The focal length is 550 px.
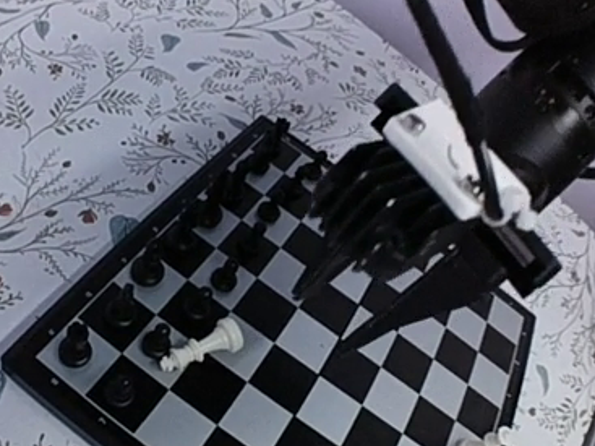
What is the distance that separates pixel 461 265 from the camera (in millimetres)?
208

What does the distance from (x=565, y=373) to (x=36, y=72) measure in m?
0.506

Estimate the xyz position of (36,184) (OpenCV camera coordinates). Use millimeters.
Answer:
(-171, -27, 335)

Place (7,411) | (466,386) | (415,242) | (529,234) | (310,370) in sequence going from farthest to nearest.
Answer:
(466,386) → (310,370) → (7,411) → (529,234) → (415,242)

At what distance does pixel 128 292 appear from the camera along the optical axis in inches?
11.55

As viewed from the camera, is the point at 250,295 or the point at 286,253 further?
the point at 286,253

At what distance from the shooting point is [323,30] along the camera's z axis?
24.01 inches

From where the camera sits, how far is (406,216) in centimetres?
14.2

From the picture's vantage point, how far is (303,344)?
324 mm

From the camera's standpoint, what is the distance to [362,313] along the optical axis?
35.7 cm

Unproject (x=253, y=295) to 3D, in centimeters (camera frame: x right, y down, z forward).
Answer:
(-2.6, 4.4, 33.0)

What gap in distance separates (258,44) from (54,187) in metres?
0.279

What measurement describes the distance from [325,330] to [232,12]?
376mm

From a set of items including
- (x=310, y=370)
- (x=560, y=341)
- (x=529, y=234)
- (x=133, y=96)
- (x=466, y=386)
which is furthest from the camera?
(x=560, y=341)

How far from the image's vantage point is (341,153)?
18.82 inches

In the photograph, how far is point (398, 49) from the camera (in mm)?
703

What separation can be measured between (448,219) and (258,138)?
0.971 ft

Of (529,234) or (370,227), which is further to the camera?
(529,234)

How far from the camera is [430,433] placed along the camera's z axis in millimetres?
320

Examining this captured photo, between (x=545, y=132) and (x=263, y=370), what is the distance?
0.637 feet

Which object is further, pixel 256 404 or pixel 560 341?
pixel 560 341

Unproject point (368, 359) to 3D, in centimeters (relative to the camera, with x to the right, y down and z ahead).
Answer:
(4.5, 8.4, 33.6)

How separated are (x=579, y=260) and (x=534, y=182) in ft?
1.301
